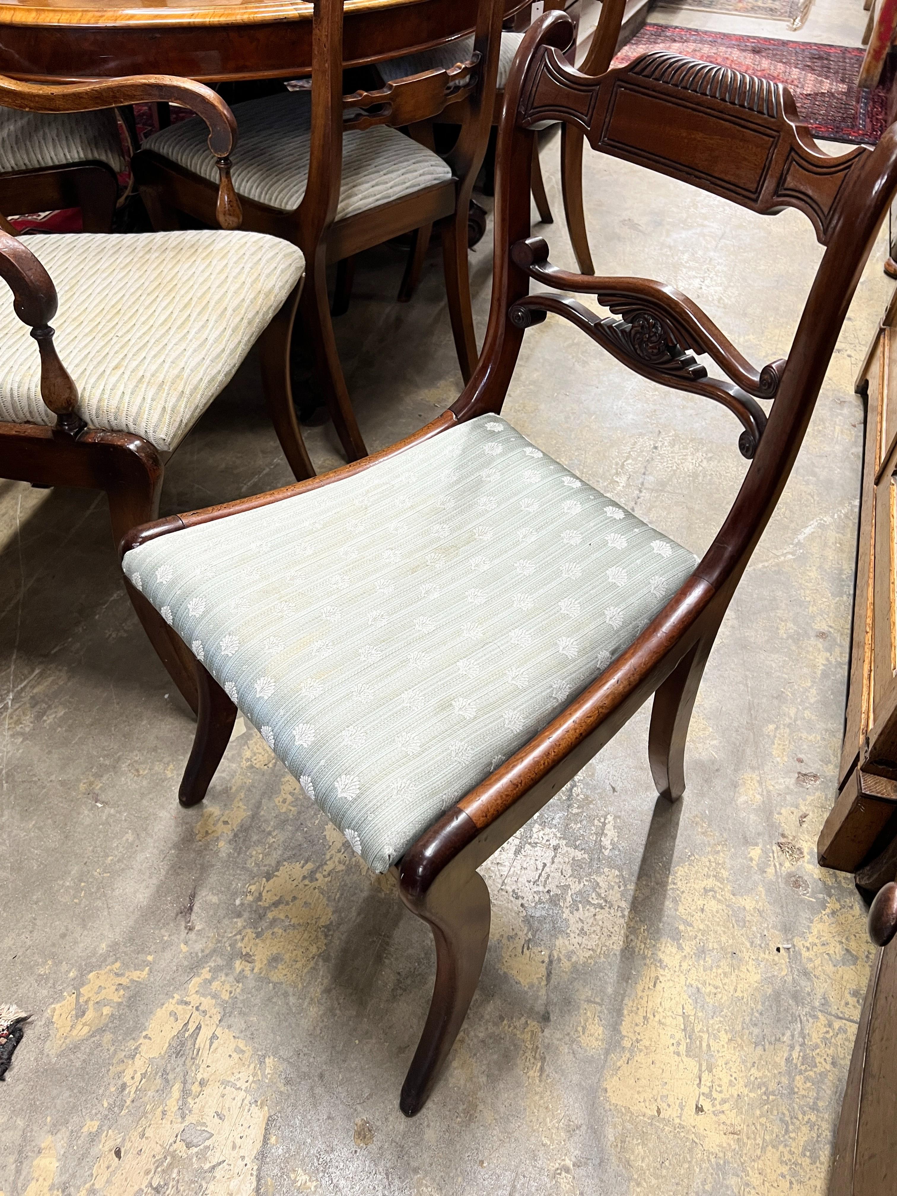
Q: wondering how long the upholstered seat cushion at [412, 617] is
Round it. Tell me briefly.
A: Approximately 19 inches.
Q: Distance of the upholstered seat cushion at [412, 617] from the lens? Round it. Tell me briefly.
A: I'd estimate 42 inches.
Q: What's the spatial distance between the upholstered seat cushion at [412, 617] and the chair splat at [652, 335]? Round it. Tell me briefly.
A: Just about 14 inches.
